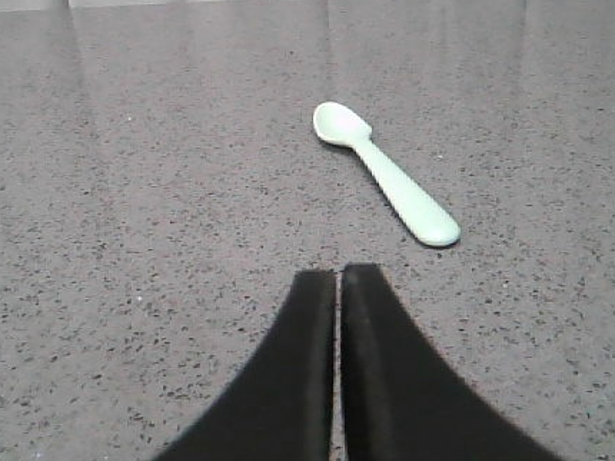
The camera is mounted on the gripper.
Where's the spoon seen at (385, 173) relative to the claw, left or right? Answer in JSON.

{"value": "right"}

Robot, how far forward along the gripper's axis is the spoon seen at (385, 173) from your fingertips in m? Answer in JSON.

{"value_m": 0.239}

